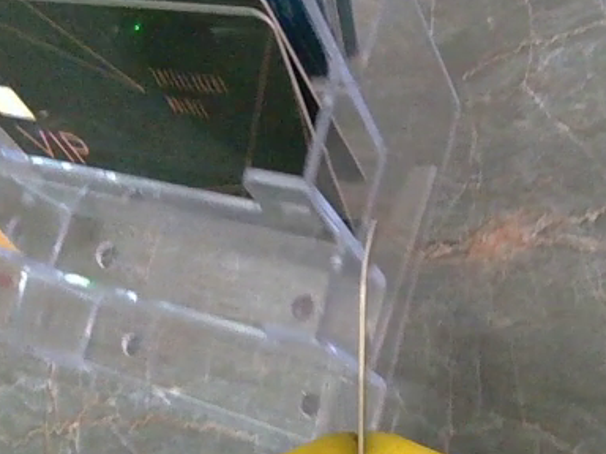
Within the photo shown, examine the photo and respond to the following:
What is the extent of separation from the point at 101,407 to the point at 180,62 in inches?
5.20

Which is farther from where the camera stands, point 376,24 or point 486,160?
point 376,24

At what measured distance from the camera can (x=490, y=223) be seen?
16.0cm

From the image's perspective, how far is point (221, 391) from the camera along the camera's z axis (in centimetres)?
18.1

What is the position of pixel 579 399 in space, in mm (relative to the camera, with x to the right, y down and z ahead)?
(67, 42, 141)

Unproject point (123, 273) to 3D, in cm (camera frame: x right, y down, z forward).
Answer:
(-5.6, 1.5, 20.3)

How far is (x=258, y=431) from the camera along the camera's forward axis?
17.4 centimetres

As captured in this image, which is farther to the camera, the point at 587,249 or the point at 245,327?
the point at 245,327

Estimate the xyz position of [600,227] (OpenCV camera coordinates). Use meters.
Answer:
(0.075, 0.000, 0.148)

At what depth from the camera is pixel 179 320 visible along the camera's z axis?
0.19 meters

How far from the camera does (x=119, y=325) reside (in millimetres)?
200

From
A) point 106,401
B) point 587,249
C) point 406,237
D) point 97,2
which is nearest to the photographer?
point 97,2

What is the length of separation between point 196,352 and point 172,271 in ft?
0.09

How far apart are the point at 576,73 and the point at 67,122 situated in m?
0.13

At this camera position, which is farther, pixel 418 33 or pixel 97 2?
pixel 418 33

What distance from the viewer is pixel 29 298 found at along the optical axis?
8.58 inches

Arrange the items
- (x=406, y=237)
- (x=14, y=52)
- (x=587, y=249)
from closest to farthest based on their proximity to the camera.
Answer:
(x=14, y=52)
(x=587, y=249)
(x=406, y=237)

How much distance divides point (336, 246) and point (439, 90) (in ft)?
0.18

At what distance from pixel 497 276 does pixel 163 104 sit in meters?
0.09

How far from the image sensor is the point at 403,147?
0.17m

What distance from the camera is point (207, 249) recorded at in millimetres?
191

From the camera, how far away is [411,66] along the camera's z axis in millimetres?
180

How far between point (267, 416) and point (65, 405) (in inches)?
2.81
